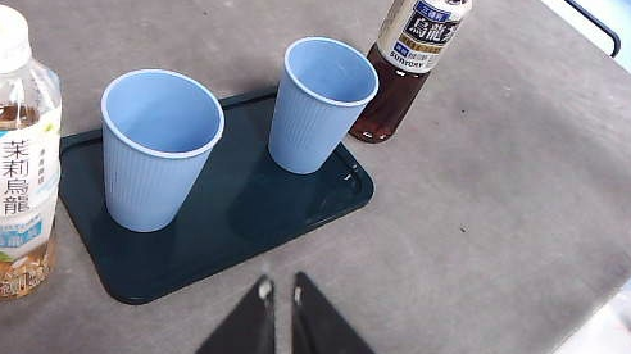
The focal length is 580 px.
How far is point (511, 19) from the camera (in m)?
0.898
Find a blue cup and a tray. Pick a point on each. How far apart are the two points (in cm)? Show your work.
Blue cup: pixel (162, 116), depth ≈ 44.5 cm
Tray: pixel (246, 205), depth ≈ 50.5 cm
Difference across the image ≈ 9.6 cm
Depth difference = 50.5 − 44.5 = 6.0 cm
Total distance = √(difference across the image² + depth difference²) = √(9.6² + 6.0²) = 11.3 cm
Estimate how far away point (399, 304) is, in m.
0.490
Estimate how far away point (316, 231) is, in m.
0.514
